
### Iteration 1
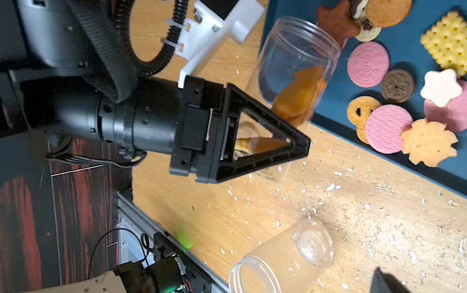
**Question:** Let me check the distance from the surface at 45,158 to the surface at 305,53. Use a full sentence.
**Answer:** The segment joining the surface at 45,158 and the surface at 305,53 has a length of 20.6 cm.

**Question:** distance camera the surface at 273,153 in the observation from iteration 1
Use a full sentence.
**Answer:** From where the picture was taken, the surface at 273,153 in the observation from iteration 1 is about 20.0 cm away.


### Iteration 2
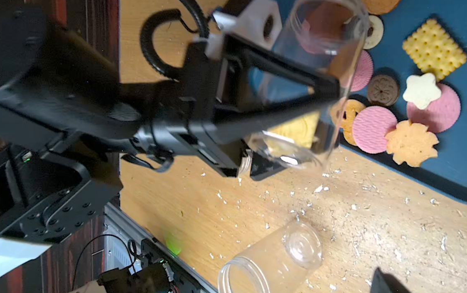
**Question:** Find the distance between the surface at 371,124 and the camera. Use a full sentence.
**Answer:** Looking through the camera, the surface at 371,124 is about 26.6 cm away.

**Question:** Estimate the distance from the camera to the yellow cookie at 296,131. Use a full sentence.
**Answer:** The depth of the yellow cookie at 296,131 is 17.9 cm.

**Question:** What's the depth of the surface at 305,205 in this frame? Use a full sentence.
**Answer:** From the lens, the surface at 305,205 is about 35.5 cm away.

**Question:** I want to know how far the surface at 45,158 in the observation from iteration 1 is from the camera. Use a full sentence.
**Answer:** Along the camera's viewing axis, the surface at 45,158 in the observation from iteration 1 is 22.0 cm out.

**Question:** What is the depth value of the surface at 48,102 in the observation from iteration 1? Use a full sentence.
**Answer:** The depth of the surface at 48,102 in the observation from iteration 1 is 19.4 cm.

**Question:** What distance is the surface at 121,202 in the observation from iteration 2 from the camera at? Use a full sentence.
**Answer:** The camera's distance to the surface at 121,202 in the observation from iteration 2 comes out to 73.9 cm.

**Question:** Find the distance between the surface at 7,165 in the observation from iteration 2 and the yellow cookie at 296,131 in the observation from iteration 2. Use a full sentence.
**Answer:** The real-world distance between the surface at 7,165 in the observation from iteration 2 and the yellow cookie at 296,131 in the observation from iteration 2 is approximately 20.6 cm.

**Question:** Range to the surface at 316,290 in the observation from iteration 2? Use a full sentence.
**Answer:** The picture puts the surface at 316,290 in the observation from iteration 2 at a depth of 36.0 cm.

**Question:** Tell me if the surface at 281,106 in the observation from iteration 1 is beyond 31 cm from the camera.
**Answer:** no

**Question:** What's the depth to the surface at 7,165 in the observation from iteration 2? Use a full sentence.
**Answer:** The picture puts the surface at 7,165 in the observation from iteration 2 at a depth of 21.6 cm.

